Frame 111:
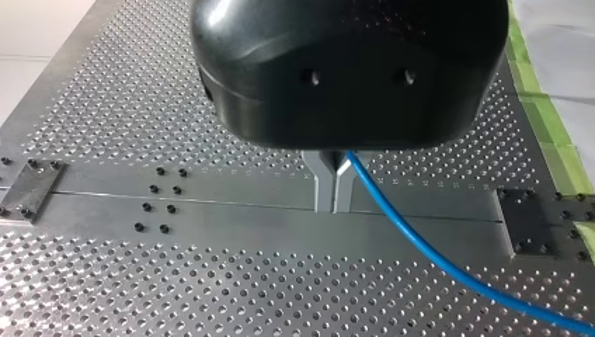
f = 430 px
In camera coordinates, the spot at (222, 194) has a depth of 56 centimeters.
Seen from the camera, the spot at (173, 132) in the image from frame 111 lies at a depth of 63 centimeters.
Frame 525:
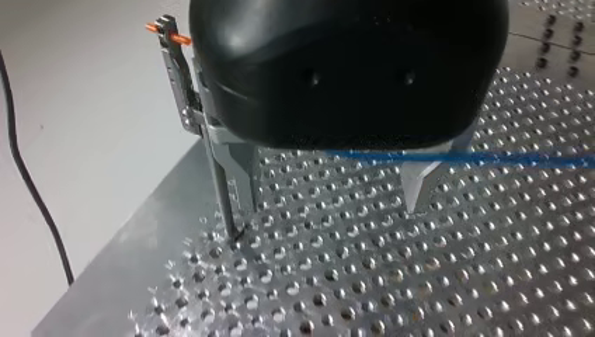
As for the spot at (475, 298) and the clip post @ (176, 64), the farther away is the spot at (475, 298).
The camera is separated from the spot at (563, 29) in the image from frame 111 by 85 centimeters.
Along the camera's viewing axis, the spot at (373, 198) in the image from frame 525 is 33 centimeters out.
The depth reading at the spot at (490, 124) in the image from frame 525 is 39 centimeters.
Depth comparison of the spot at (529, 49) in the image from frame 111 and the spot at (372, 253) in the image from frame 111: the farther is the spot at (529, 49) in the image from frame 111.
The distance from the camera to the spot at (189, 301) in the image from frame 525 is 28 centimeters.
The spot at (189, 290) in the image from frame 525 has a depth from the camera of 28 centimeters.
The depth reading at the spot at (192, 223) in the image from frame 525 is 31 centimeters.
